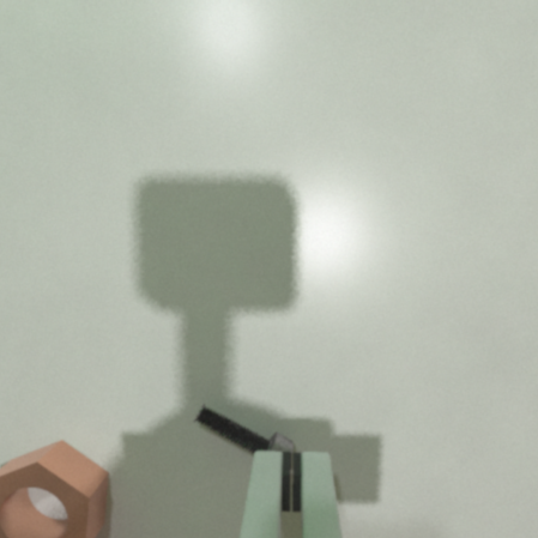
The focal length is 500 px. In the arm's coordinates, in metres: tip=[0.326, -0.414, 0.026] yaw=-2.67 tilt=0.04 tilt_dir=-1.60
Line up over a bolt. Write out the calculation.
Bolt: at (242, 434)
Going straight down, the gripper lands at: (290, 421)
Error right in the picture ≈ -0.017 m
Error up in the picture ≈ -0.001 m
Picture right, in the arm's axes = (cos(yaw), sin(yaw)) = (cos(-2.67), sin(-2.67)) = (-0.891, -0.454)
Picture up, in the arm's axes = (-sin(yaw), cos(yaw)) = (0.454, -0.891)
Move = error right * picture right + error up * picture up = -0.017 * (-0.891, -0.454) + (-0.001) * (0.454, -0.891) = (0.015, 0.009) m
New position = tip + move = (0.326, -0.414) + (0.015, 0.009) = (0.341, -0.405) m
Distance to move = sqrt(0.015^2 + 0.009^2) = 0.017 m
Lined up before moving (within 0.02 m)? 0.017 < 0.02, so yes
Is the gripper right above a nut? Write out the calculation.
Nut: at (28, 524)
Going straight down, the gripper lands at: (290, 421)
Error right in the picture ≈ -0.100 m
Error up in the picture ≈ -0.039 m
Picture right, in the arm's axes = (cos(yaw), sin(yaw)) = (cos(-2.67), sin(-2.67)) = (-0.891, -0.454)
Picture up, in the arm's axes = (-sin(yaw), cos(yaw)) = (0.454, -0.891)
Move = error right * picture right + error up * picture up = -0.100 * (-0.891, -0.454) + (-0.039) * (0.454, -0.891) = (0.071, 0.080) m
New position = tip + move = (0.326, -0.414) + (0.071, 0.080) = (0.397, -0.334) m
Distance to move = sqrt(0.071^2 + 0.080^2) = 0.107 m
Lined up (within 0.02 m)? 0.107 >= 0.02, so no
